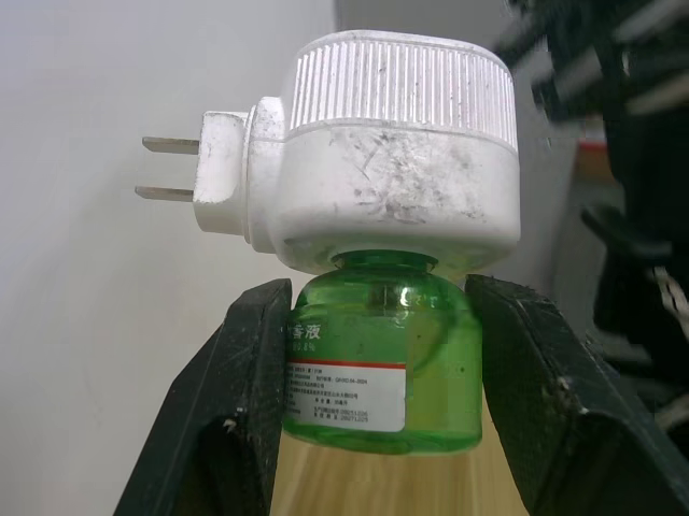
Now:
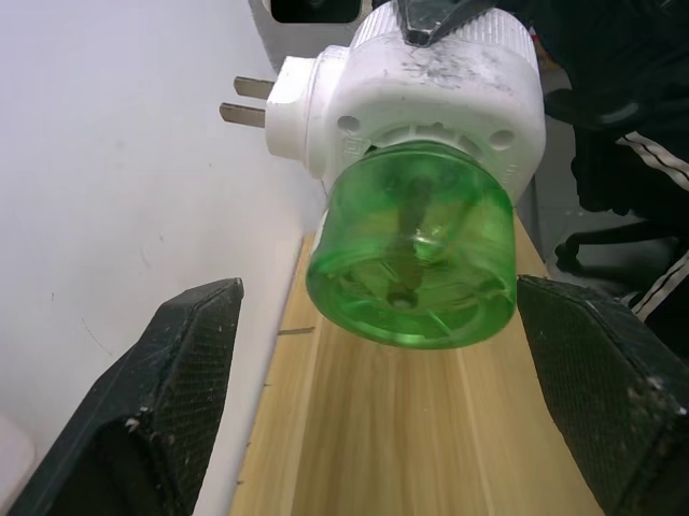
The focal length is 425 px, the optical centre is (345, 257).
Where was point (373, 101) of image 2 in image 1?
moved
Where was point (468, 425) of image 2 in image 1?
out of view
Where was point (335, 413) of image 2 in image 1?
[324, 497]
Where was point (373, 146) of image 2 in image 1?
moved
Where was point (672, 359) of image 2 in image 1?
on the gripper
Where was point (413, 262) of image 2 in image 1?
moved
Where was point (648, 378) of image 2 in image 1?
on the gripper
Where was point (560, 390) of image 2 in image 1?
on the gripper
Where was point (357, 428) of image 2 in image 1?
out of view
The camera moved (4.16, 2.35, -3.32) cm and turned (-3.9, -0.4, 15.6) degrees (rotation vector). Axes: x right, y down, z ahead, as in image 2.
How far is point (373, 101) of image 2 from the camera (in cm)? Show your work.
Same point in image 1: it moved, so can't triangulate
Depth ~ 9.4 cm
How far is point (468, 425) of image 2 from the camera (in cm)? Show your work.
Same point in image 1: out of view, so can't triangulate
Depth ~ 32.0 cm
